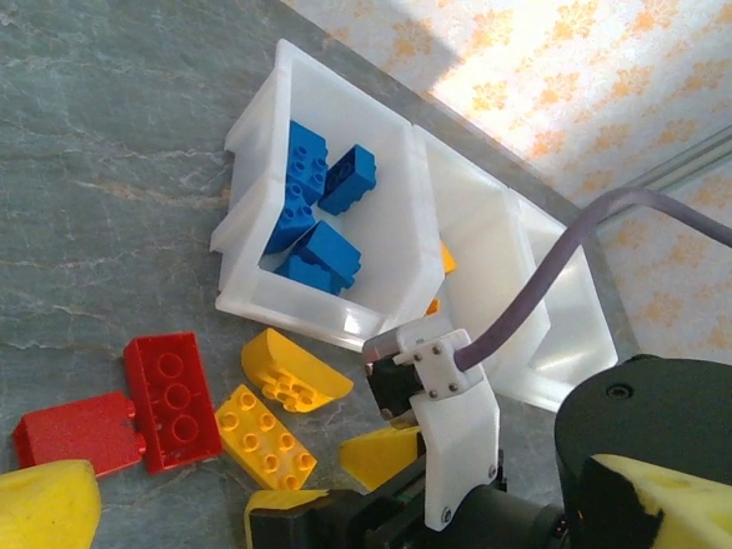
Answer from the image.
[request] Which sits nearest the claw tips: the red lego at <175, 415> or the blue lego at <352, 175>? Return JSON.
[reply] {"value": "red lego"}
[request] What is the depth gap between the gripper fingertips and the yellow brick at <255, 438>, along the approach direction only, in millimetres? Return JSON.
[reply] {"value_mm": 135}
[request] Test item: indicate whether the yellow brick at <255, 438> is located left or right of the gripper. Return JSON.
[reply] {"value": "left"}
